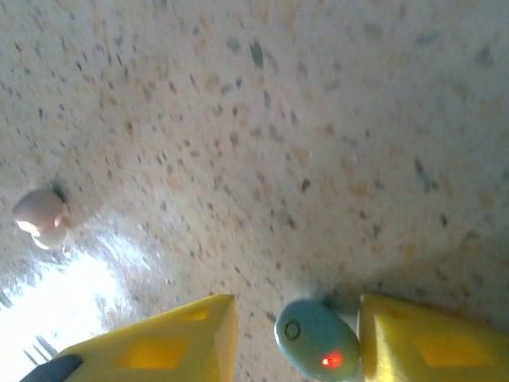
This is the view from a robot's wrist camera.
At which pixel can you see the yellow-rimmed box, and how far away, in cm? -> not in the image
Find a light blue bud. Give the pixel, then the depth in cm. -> (315, 342), 8.9 centimeters
